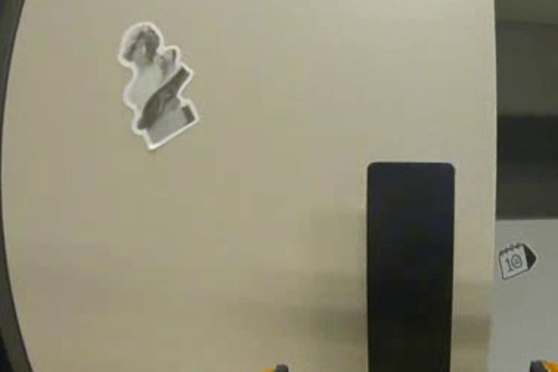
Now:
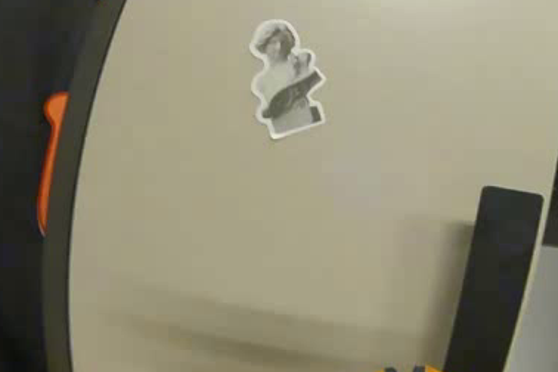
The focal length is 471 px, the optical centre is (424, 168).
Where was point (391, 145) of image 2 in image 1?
[276, 131]
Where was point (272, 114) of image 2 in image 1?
[146, 123]
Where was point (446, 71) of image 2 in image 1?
[328, 31]
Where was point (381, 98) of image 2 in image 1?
[256, 79]
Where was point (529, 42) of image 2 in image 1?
out of view
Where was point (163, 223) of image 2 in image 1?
[77, 251]
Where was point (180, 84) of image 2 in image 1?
[68, 110]
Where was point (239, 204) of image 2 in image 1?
[135, 223]
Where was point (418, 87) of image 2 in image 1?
[297, 58]
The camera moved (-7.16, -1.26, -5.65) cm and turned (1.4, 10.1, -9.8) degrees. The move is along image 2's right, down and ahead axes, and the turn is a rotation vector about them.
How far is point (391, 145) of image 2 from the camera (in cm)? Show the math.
In image 1: (276, 131)
Lens distortion: too large to triangulate
Estimated depth ≈ 22.7 cm
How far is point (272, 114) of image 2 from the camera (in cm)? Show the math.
In image 1: (146, 123)
Lens distortion: too large to triangulate
Estimated depth ≈ 21.3 cm
